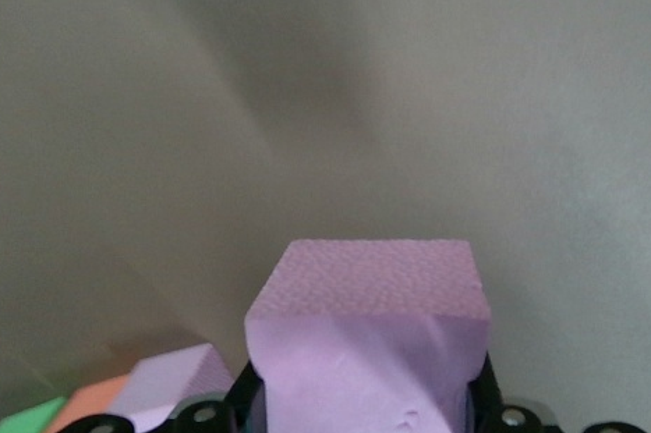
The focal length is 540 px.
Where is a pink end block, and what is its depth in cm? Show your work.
Location: (367, 329)
Edge pixels: (261, 375), (476, 375)
Apparent span = 476 - 261 = 215 px
Actual span ≈ 5.3 cm
Depth = focal length × actual span / apparent span = 540 × 5.3 / 215 = 13.3 cm
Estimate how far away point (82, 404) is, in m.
0.393
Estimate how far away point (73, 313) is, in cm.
38.9
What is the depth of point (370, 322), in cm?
12.9
